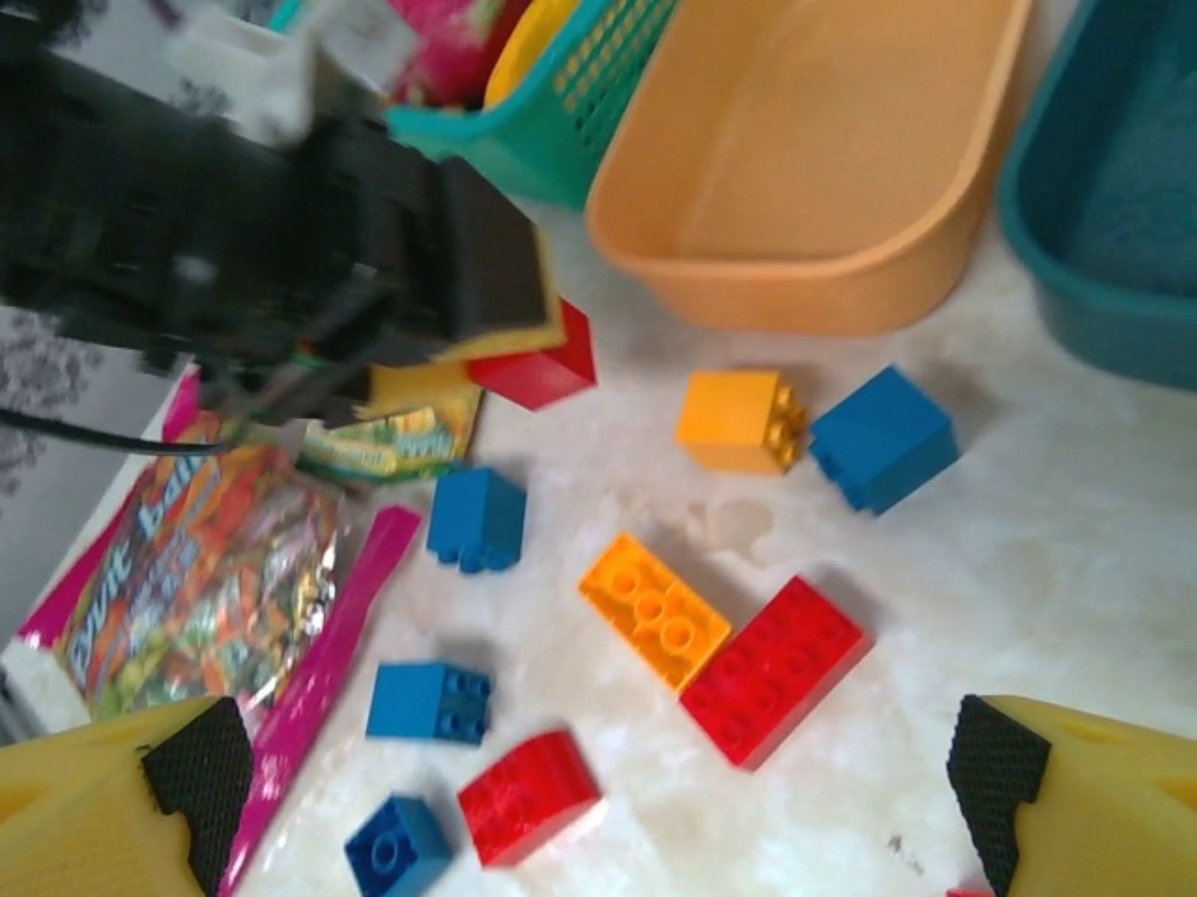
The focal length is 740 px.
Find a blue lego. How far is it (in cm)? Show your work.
Position in the image: (887, 438)
Edge pixels: (833, 479), (935, 403)
Size in the image = sqrt((935 - 833)**2 + (479 - 403)**2) = 127 px
True size ~ 4.3 cm
Depth = focal length * true size / size in the image = 740 * 4.3 / 127 = 25.1 cm
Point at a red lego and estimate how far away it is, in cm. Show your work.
Position in the image: (792, 654)
Edge pixels: (711, 739), (834, 608)
Size in the image = sqrt((834 - 711)**2 + (739 - 608)**2) = 180 px
True size ~ 6.1 cm
Depth = focal length * true size / size in the image = 740 * 6.1 / 180 = 25.1 cm
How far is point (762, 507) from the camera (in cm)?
30.1
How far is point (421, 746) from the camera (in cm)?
33.3
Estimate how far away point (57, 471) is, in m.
0.60
